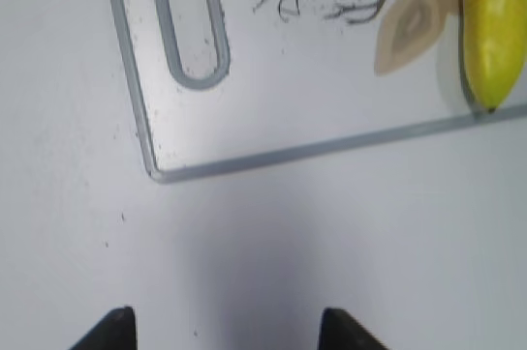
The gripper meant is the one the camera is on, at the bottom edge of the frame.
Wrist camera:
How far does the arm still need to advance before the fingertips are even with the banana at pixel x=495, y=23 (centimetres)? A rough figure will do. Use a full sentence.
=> In the gripper's forward direction, the gap from the tips to the banana at pixel x=495, y=23 measures 19 centimetres.
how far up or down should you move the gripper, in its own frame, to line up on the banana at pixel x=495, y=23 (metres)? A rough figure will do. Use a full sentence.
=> The TCP, moving up or down in the end effector's frame to center on the banana at pixel x=495, y=23, needs to go 0.08 metres up.
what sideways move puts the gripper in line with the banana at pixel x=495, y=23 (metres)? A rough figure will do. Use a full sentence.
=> Compared with the fingertips, the banana at pixel x=495, y=23 sits off to the side by 0.15 metres right.
